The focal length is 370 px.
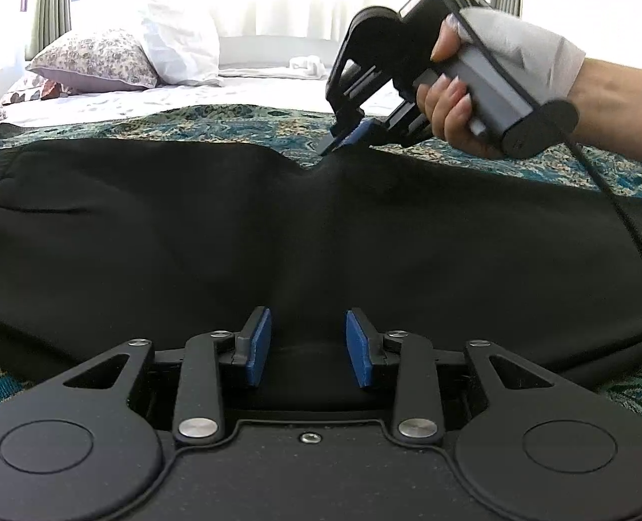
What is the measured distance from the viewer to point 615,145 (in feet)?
0.539

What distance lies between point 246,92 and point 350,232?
0.696 m

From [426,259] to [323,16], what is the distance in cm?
162.3

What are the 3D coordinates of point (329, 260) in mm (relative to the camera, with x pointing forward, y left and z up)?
(193, -5, 0)

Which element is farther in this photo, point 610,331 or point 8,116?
point 8,116

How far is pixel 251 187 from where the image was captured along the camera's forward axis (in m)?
0.232

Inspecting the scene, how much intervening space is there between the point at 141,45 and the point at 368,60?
37.11 inches

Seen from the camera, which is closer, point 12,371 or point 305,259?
point 12,371

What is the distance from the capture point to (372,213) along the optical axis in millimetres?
232

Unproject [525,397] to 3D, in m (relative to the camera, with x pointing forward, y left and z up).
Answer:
(0.067, -0.043, -0.029)

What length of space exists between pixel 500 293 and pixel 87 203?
24.5 cm

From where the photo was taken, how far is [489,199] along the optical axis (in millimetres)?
274

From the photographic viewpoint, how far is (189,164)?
23.8cm

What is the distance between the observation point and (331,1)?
4.526 feet

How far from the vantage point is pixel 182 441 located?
57 mm

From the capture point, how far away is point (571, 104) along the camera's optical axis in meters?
0.140

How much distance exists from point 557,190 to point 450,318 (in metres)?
0.252

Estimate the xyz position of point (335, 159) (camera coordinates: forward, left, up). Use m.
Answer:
(0.273, -0.011, 0.075)

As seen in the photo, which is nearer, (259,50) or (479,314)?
(479,314)

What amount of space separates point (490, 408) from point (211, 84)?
104.1 centimetres

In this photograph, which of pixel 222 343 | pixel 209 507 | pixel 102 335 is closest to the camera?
pixel 209 507

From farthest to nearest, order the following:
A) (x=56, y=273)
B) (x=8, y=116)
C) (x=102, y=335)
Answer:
1. (x=8, y=116)
2. (x=56, y=273)
3. (x=102, y=335)

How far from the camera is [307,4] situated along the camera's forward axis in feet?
4.514
